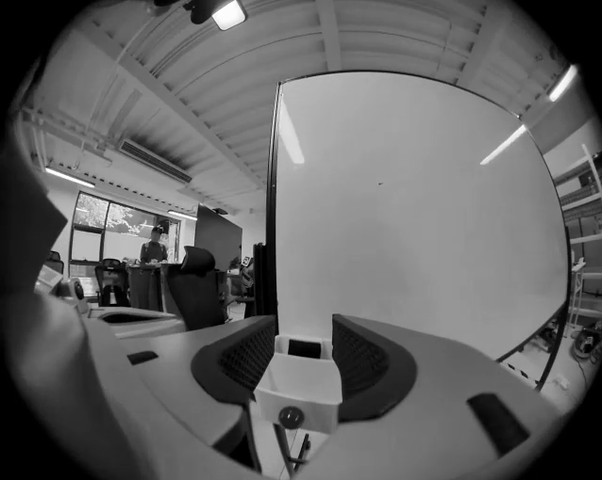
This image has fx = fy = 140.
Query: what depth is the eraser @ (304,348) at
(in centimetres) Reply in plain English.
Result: Roughly 20.1 cm.
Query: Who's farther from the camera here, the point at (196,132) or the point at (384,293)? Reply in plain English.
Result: The point at (196,132) is deeper.
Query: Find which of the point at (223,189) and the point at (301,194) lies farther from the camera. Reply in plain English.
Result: The point at (223,189) lies farther out.
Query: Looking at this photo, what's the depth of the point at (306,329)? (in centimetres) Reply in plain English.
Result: I'd say 22.5 cm.
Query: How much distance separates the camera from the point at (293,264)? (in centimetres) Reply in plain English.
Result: Estimated at 24.2 cm.
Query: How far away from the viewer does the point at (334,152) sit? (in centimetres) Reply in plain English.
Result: Approximately 24.5 cm.
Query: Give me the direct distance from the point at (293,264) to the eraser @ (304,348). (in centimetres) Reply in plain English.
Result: It's about 14.4 cm.
